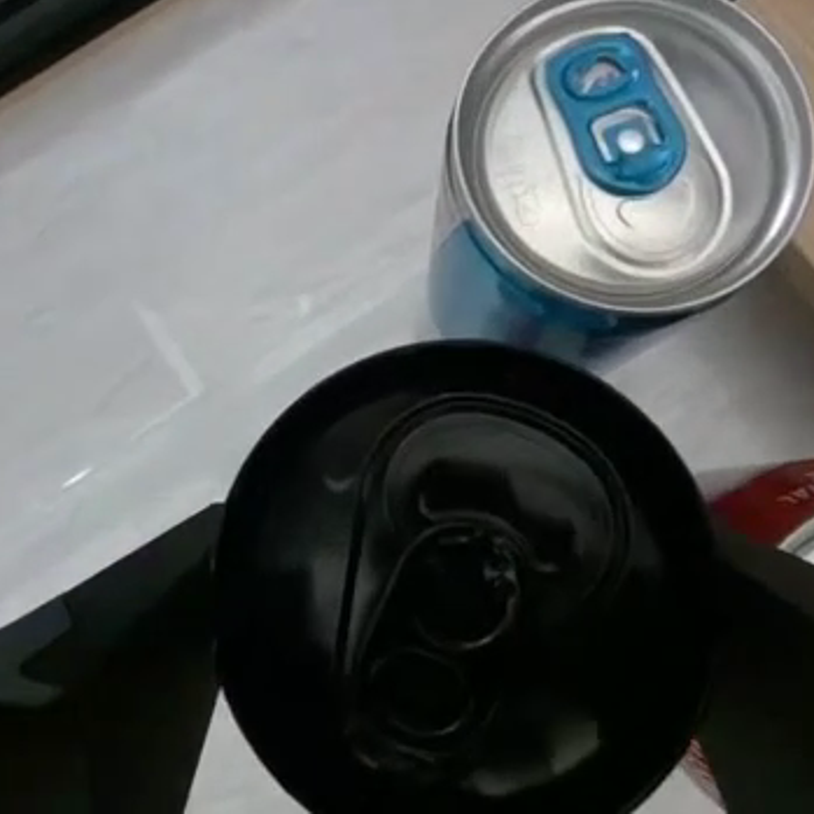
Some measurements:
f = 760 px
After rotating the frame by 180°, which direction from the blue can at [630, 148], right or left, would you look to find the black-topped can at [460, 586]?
right

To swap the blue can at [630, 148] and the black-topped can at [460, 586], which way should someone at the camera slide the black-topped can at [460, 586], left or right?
right

